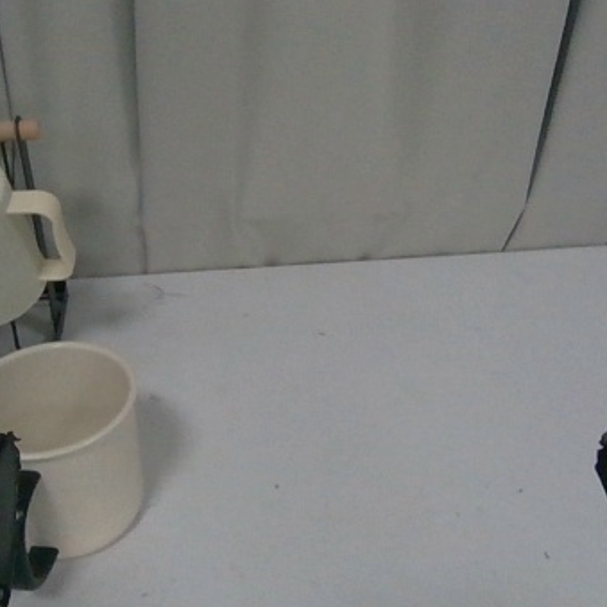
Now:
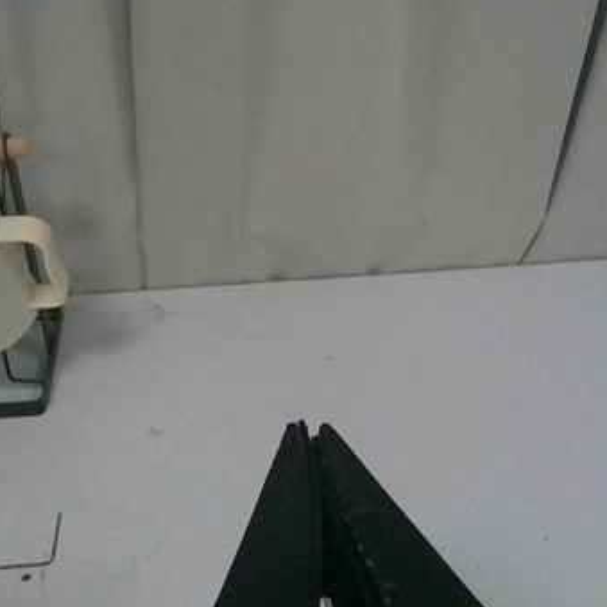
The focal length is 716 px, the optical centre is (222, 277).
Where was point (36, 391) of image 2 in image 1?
hidden
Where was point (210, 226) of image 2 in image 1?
[208, 211]
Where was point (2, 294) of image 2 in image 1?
[13, 265]
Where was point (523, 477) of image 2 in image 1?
[502, 438]
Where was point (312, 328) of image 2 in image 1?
[305, 308]
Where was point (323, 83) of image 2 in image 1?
[314, 73]
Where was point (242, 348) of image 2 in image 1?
[238, 325]
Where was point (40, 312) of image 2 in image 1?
[47, 288]
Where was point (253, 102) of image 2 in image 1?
[249, 92]
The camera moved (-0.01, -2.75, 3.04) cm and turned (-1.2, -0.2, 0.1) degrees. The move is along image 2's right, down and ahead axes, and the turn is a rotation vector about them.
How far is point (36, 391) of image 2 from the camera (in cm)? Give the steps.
Match in image 1: hidden, so can't triangulate
Depth by eye: about 50.9 cm
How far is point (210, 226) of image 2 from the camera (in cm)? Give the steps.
Match in image 1: (208, 211)
Lens distortion: small
With the camera's turn undone = (208, 211) rotated by (1.2, 0.2, -0.1) degrees = (210, 196)
Disparity in y = 196 - 226 = -30 px
Pixels from centre = 196 - 277 = -81 px
Depth = (focal length * move down - pixels from centre * move ahead) / disparity = (716 * (-2.75) - (-81) * 3.04) / (-30) = (-1969 - (-246.24)) / (-30) = -1722.76 / (-30) = 57.4 cm
